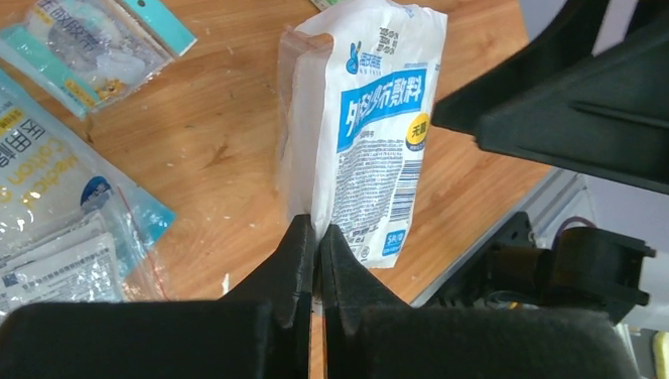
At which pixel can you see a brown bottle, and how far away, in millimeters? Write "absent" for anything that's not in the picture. absent
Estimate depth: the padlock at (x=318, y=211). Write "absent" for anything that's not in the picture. absent
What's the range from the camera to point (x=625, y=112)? The depth is 161 millimetres.
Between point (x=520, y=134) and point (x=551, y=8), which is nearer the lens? Point (x=520, y=134) is closer to the camera.
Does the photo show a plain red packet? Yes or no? No
